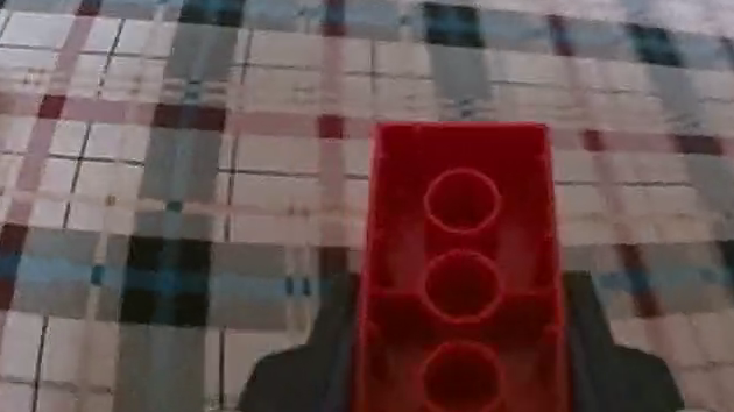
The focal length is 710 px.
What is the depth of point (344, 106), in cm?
21.3
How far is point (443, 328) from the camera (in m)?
0.10
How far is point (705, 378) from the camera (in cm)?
17.4
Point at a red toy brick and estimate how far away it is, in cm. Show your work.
Location: (464, 374)
Endpoints: (358, 303), (561, 305)
Size in the image = √((561 - 358)² + (305 - 303)²) = 203 px
Actual size ≈ 3.0 cm
Distance from the camera = focal length × actual size / size in the image = 710 × 3.0 / 203 = 10.5 cm
